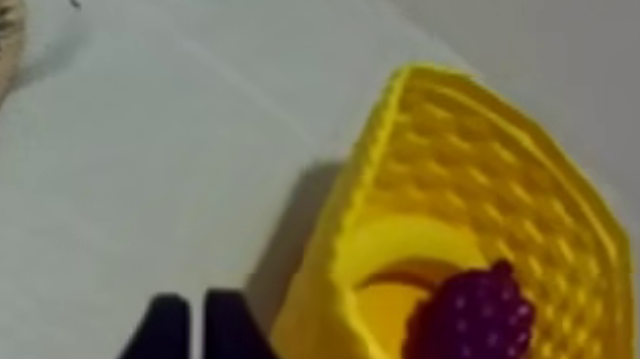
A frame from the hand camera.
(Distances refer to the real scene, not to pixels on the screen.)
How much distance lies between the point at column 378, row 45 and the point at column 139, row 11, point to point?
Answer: Around 19.7 centimetres
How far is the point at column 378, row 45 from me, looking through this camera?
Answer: Around 59.3 centimetres
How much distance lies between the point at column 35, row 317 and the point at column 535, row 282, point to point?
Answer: Around 27.9 centimetres
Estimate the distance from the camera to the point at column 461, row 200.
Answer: Around 45.7 centimetres
